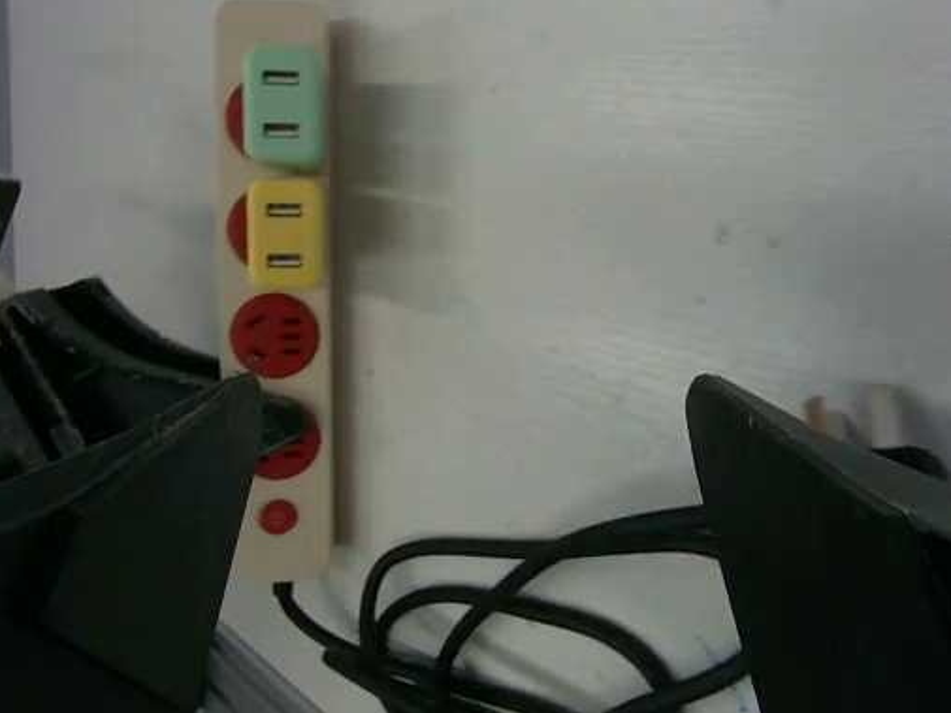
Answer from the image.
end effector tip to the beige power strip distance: 18 centimetres
